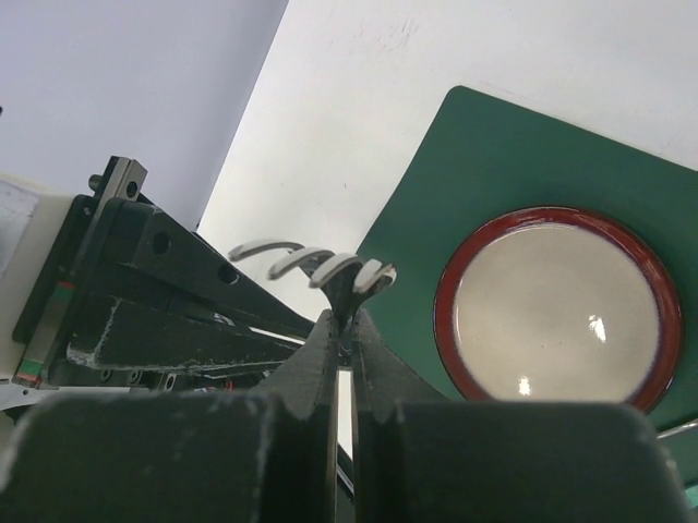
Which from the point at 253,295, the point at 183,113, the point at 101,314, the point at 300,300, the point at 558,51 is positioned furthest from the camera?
the point at 183,113

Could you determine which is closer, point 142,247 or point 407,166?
point 142,247

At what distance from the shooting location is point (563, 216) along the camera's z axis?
364 mm

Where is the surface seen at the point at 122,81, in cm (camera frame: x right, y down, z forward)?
(-35.4, -29.0, 65.7)

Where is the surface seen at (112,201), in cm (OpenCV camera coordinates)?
(-7.8, -2.2, 13.9)

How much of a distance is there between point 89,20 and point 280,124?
0.967 feet

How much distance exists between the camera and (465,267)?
42.2 centimetres

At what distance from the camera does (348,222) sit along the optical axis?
0.547m

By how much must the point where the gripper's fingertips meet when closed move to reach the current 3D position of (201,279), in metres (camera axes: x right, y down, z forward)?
(-0.053, -0.013, 0.006)

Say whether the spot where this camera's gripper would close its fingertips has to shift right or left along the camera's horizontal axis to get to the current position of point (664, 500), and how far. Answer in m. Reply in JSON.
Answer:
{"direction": "right", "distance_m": 0.023}

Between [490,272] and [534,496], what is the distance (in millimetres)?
396

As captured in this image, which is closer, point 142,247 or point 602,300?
point 142,247

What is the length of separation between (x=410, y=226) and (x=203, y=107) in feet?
1.622

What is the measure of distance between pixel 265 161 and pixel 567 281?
0.483 meters

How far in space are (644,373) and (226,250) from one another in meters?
0.607

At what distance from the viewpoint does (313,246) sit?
1.913 feet

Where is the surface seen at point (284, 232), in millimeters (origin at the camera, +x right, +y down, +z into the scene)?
(-98, -51, 631)

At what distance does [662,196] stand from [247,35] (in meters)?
0.684

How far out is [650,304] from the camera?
322 mm

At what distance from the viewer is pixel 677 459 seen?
312 mm

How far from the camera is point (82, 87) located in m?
0.629

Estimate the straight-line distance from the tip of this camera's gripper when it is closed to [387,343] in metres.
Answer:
0.351

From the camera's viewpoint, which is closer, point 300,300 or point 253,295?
point 253,295

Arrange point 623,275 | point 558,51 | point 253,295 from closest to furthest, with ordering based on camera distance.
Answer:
1. point 253,295
2. point 623,275
3. point 558,51

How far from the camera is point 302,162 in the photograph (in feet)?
2.018

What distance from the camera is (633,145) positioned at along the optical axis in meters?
0.347

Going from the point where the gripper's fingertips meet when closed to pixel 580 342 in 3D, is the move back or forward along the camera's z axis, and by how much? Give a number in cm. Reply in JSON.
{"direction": "forward", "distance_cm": 20.3}
